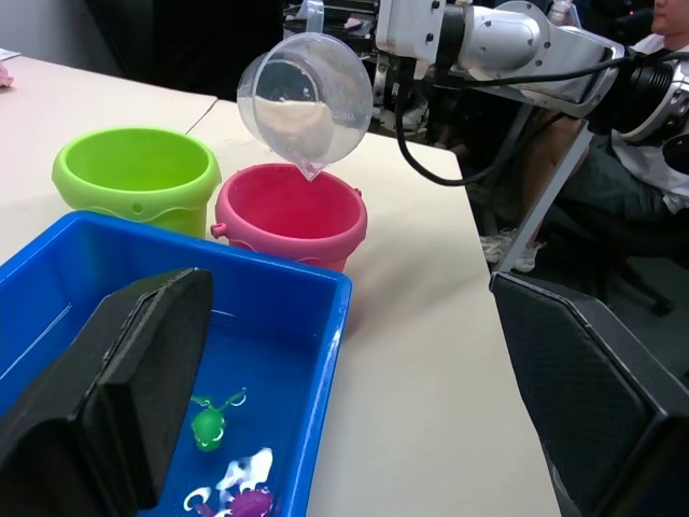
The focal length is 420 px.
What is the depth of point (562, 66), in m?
0.287
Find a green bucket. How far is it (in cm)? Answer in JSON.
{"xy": [135, 175], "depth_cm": 34.2}
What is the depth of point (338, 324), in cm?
22.5
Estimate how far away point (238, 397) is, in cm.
24.8
